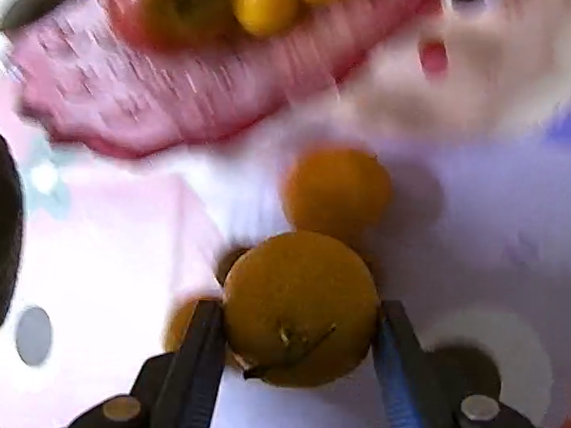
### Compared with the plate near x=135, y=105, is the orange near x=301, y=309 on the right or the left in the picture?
right

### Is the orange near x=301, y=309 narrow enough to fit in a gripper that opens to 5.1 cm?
yes

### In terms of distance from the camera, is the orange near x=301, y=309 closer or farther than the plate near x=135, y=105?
closer

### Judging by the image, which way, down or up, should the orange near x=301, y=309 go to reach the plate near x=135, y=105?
up

